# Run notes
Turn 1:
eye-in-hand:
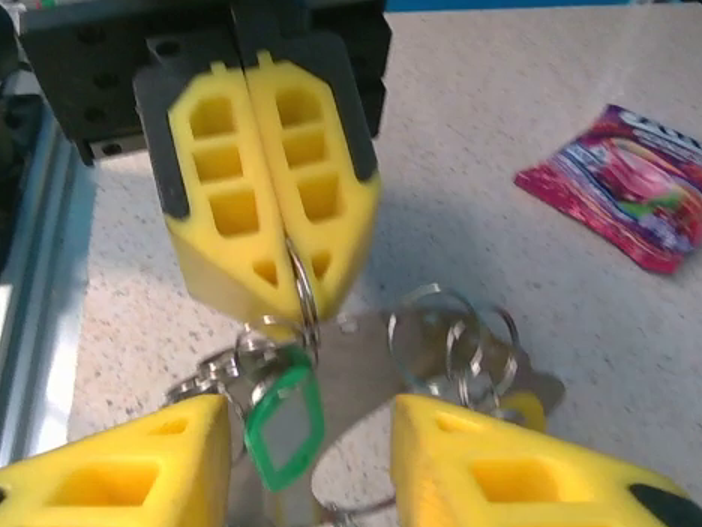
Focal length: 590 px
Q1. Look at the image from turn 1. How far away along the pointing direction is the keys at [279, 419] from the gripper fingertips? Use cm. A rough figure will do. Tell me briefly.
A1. 2 centimeters forward.

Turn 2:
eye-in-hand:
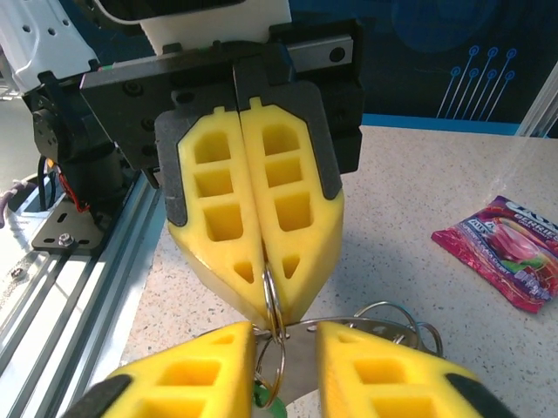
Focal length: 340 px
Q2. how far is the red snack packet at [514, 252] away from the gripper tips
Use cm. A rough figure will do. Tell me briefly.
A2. That's about 38 centimeters.

